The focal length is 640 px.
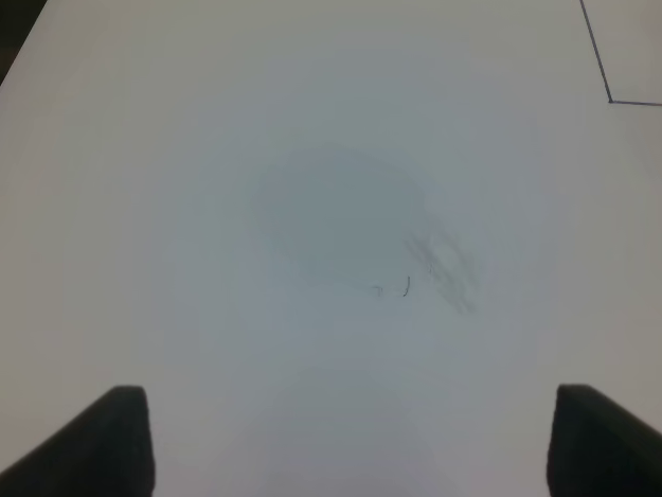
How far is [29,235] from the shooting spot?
41.6cm

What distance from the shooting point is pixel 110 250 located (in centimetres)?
41.1

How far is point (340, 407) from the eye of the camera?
35.4 cm

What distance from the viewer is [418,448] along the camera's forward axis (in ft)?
1.122

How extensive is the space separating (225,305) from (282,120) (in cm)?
15.8

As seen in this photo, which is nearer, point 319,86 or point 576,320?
point 576,320

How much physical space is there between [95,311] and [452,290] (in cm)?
21.5

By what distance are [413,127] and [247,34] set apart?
6.55 inches

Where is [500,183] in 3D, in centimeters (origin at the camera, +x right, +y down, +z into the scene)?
(11.6, -4.4, 44.3)

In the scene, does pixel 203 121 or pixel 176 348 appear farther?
pixel 203 121

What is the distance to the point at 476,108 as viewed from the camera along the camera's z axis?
483mm

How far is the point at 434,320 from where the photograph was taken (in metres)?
0.384

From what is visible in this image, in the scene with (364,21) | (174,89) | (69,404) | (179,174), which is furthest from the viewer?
(364,21)

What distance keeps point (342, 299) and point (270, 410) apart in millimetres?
80

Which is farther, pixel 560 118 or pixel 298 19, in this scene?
pixel 298 19

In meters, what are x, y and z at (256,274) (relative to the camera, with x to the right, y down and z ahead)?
(-0.046, 0.016, 0.401)

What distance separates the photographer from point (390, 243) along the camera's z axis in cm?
41.5

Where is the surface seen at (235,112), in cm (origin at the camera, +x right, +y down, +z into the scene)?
(-7.1, -10.1, 47.9)

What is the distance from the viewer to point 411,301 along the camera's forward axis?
39.1 cm

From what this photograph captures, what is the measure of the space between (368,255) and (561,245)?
12.4cm

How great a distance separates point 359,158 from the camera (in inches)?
17.91

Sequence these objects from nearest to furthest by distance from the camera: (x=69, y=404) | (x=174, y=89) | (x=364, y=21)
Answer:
1. (x=69, y=404)
2. (x=174, y=89)
3. (x=364, y=21)

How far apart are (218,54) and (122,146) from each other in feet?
0.379
